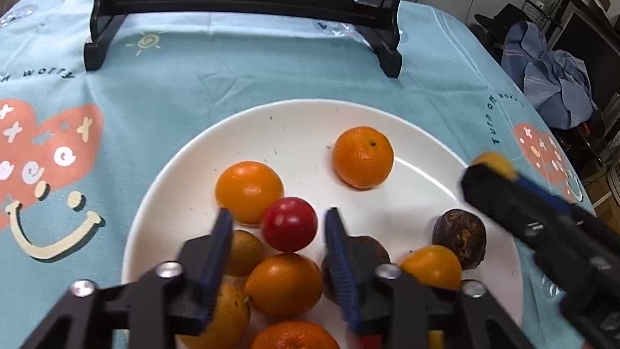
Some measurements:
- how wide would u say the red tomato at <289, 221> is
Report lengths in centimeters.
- 2.6 centimeters.
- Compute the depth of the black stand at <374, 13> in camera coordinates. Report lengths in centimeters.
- 34.9 centimeters.
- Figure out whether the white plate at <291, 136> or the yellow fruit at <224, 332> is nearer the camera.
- The yellow fruit.
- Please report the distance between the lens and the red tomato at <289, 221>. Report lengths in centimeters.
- 13.0 centimeters.
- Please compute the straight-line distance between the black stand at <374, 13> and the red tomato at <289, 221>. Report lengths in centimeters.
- 32.2 centimeters.
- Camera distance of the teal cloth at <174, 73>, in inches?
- 10.2 inches.
